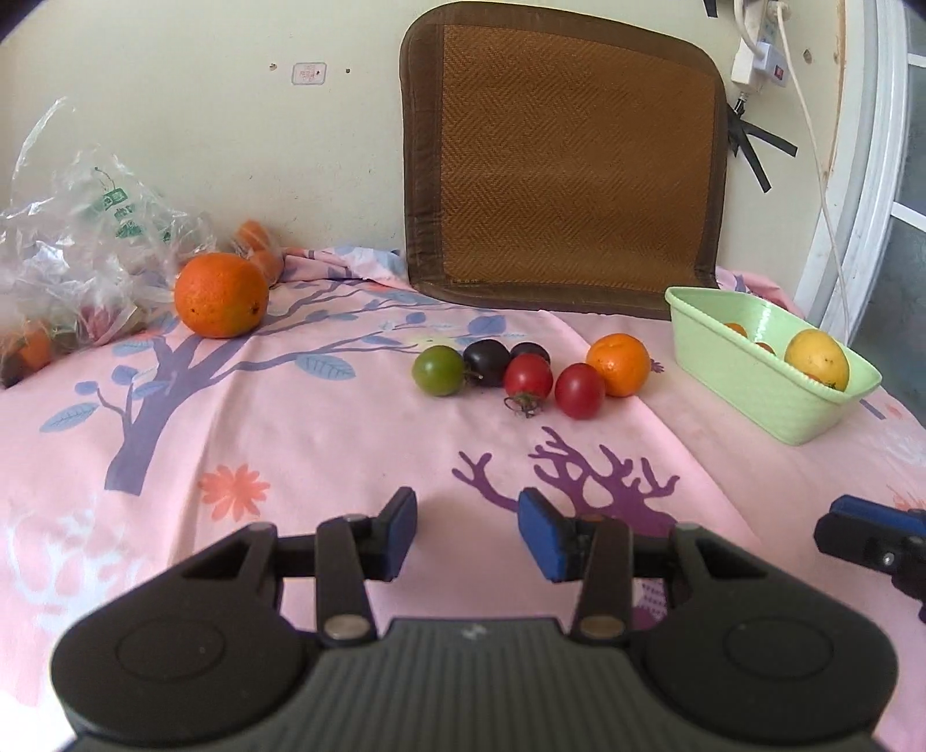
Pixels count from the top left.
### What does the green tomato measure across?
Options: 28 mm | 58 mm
28 mm

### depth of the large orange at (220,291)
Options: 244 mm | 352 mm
244 mm

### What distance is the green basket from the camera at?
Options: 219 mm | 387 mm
219 mm

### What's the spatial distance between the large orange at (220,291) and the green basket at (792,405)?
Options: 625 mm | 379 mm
379 mm

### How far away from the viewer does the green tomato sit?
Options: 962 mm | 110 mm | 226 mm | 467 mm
226 mm

